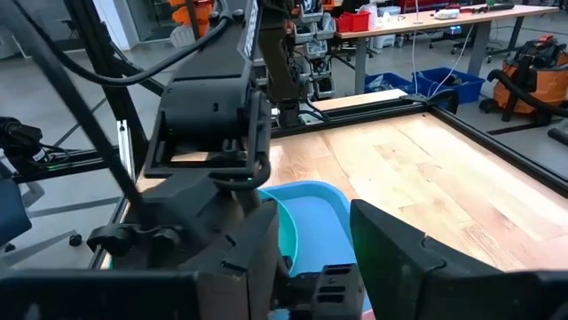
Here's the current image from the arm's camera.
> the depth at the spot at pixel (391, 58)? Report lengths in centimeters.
395.6 cm
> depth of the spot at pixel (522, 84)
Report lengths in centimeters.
221.5 cm
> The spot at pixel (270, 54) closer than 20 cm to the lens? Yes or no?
no
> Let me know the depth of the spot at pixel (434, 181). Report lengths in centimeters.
51.4 cm
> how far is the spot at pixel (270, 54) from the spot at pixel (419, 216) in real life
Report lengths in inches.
14.2 in
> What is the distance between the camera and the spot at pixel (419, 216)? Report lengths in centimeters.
44.6 cm
